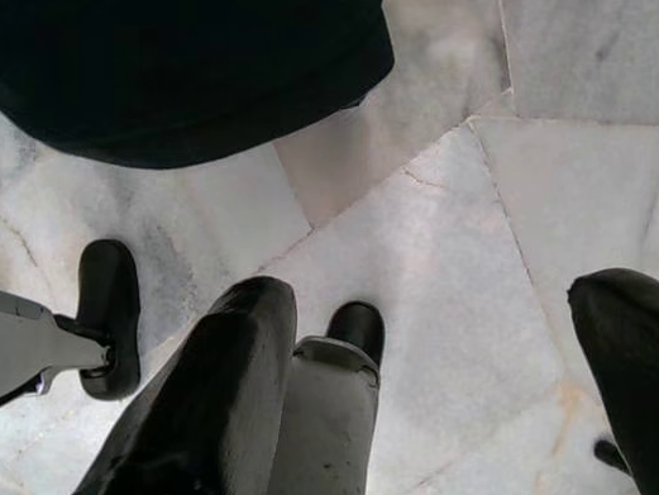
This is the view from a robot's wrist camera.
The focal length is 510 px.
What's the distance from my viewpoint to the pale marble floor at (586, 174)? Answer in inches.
Around 23.9 in.
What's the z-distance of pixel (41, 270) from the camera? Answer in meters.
Maybe 0.669 m.
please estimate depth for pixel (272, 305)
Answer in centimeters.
It's about 8.9 cm away.
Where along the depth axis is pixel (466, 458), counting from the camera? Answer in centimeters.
Its depth is about 63.8 cm.
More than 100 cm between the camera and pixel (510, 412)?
no
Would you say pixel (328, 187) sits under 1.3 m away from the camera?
yes
